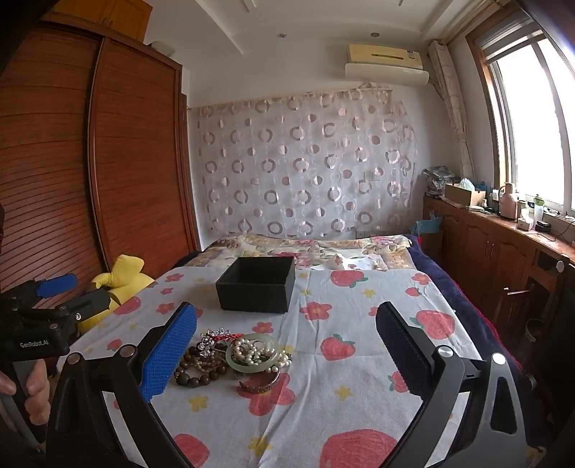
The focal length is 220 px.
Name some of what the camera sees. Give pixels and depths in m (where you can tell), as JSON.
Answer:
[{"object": "metal cuff", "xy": [261, 383], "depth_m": 0.231}, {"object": "pale green jade bangle", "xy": [252, 360]}, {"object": "cluttered wooden cabinet", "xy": [503, 234]}]

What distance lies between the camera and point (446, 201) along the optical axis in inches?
61.62

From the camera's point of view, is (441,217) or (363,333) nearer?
(363,333)

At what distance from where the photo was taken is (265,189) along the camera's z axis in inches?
87.49

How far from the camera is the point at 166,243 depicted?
1.203m

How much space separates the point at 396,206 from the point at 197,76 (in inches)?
106.69

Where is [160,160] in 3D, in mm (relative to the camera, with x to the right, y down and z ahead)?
(-753, -494, 1107)

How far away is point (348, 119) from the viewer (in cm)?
187.3

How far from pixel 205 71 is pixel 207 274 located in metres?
2.607

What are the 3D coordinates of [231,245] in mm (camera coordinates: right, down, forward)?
(-365, 20, 1454)

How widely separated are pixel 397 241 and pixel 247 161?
163.2 cm

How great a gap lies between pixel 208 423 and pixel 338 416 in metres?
0.141

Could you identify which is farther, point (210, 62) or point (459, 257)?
point (210, 62)

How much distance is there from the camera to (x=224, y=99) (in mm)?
1997

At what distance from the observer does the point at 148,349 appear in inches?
2.58

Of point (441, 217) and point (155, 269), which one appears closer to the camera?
point (155, 269)

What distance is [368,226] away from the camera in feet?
7.115

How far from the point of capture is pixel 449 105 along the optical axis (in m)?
1.380
